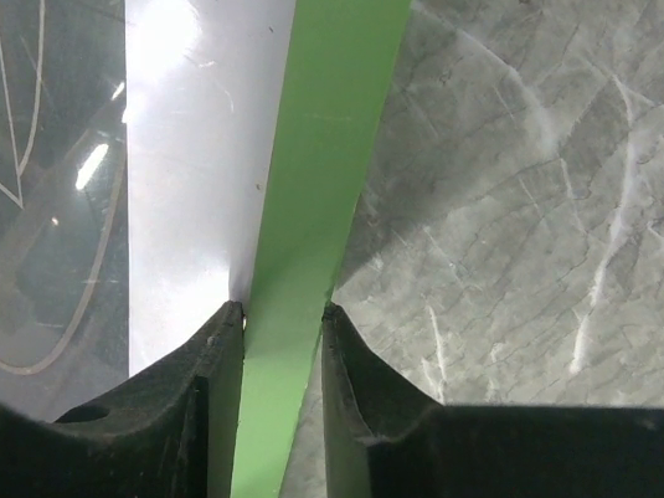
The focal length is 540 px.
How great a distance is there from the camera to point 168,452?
0.064 metres

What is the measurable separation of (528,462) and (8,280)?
0.519 feet

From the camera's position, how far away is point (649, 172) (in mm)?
140

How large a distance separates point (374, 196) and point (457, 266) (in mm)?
33

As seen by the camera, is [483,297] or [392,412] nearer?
[392,412]

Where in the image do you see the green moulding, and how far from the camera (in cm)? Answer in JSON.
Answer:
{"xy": [339, 99], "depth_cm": 11.0}

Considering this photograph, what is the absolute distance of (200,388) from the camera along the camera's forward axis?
3.38 inches

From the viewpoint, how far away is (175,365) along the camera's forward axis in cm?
9.5

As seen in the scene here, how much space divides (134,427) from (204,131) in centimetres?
8.6

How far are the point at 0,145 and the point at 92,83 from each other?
0.028m

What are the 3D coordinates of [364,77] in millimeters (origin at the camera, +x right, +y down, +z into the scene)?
(6, -34, 108)

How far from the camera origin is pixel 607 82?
4.99 inches

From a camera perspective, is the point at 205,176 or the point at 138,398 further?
the point at 205,176

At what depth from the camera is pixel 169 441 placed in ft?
0.213

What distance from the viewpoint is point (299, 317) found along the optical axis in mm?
140

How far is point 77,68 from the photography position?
0.388ft

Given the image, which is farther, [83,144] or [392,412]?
[83,144]

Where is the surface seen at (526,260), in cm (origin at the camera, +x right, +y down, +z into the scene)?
(5.5, 0.3, 15.5)
